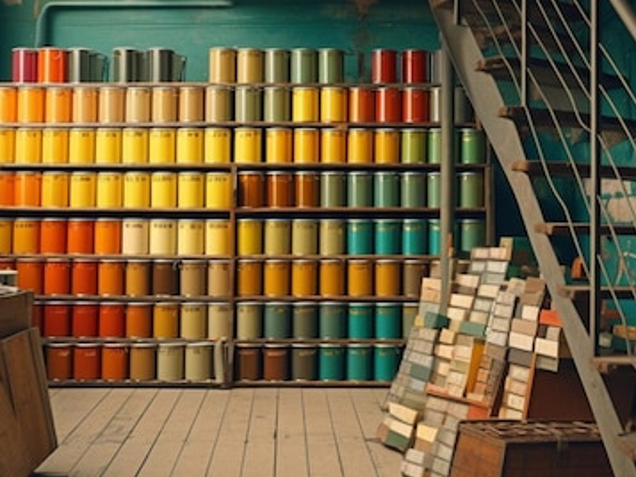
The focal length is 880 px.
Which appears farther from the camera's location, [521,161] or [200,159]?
[200,159]

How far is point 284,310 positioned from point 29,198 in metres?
2.10

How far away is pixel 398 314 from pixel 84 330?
2.32 meters

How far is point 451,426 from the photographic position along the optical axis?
13.7 feet

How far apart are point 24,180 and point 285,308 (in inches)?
86.2

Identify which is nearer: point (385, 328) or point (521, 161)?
point (521, 161)

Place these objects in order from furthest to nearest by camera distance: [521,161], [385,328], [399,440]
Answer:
[385,328], [399,440], [521,161]

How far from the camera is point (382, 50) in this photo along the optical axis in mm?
6642

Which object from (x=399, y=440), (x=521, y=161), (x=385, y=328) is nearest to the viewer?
(x=521, y=161)

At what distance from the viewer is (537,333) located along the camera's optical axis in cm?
428

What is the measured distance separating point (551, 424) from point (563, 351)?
1.20 feet

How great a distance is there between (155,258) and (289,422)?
6.07 feet

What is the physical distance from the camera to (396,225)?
21.7ft

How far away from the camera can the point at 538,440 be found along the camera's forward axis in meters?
3.69

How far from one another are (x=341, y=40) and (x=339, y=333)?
250 centimetres

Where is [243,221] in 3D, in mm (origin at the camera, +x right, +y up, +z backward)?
(-561, 128, -6628)

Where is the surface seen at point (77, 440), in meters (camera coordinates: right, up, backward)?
(-1.35, -1.14, -5.00)

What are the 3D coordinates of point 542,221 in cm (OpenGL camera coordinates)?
(87, 7, -338)

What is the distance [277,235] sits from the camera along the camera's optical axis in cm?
662

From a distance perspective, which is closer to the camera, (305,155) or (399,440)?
(399,440)

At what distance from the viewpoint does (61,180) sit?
21.8 ft

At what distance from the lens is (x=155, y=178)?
6615 millimetres

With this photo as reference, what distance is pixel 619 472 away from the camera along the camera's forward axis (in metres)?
2.80
